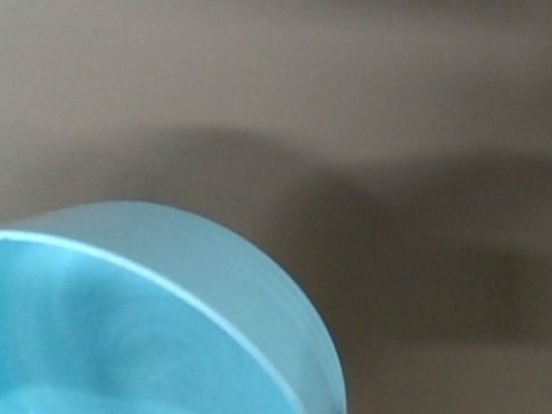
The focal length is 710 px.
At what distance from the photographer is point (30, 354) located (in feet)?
0.633

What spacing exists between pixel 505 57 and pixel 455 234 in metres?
0.052

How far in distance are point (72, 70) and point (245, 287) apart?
0.403 feet

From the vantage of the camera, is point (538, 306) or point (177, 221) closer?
point (177, 221)

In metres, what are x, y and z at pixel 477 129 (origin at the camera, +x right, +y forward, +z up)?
(0.053, 0.183, 0.020)

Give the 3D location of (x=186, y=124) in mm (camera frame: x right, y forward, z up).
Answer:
(-27, 224, 25)

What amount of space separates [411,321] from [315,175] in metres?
0.053

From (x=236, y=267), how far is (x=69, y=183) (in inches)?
4.87

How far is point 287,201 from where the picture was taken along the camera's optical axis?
0.717 ft

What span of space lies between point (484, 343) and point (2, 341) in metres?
0.131

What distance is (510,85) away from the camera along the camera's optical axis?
175 mm

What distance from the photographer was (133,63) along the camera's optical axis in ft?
0.736

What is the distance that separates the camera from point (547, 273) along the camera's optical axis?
189 millimetres

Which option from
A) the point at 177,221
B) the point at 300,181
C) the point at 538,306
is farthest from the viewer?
the point at 300,181

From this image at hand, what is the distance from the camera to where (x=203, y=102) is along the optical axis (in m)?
0.218

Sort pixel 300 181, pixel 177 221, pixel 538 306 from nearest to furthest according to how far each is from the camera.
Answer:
1. pixel 177 221
2. pixel 538 306
3. pixel 300 181

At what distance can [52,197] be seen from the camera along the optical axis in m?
0.262

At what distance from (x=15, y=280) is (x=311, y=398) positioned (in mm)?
87

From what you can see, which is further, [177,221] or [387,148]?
[387,148]

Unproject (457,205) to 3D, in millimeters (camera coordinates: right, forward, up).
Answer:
(50, 194, 0)

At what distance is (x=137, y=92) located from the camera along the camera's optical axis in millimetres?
228

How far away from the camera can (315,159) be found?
20.8cm

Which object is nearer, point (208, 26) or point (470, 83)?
point (470, 83)
